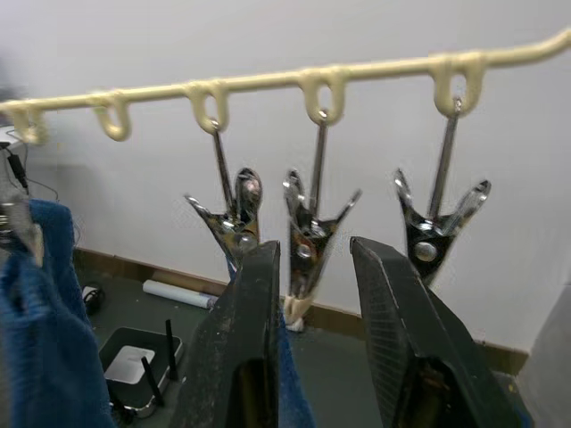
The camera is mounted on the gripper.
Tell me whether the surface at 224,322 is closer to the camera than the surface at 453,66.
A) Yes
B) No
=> A)
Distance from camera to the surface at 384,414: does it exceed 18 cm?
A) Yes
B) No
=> B)
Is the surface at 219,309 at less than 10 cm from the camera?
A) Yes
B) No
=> A)
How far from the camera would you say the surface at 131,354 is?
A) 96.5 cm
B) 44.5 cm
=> A)
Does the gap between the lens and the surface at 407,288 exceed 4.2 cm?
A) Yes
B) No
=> A)
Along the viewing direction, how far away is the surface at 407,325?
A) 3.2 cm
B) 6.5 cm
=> B)
